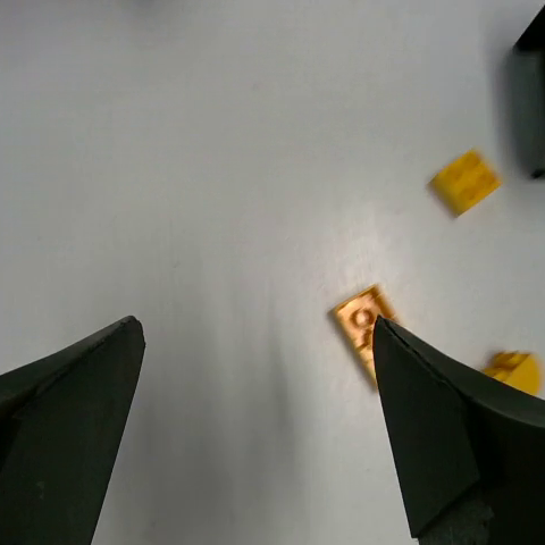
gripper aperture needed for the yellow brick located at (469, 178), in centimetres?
It measures about 3.6 cm.
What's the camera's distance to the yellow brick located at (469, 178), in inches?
11.6 in.
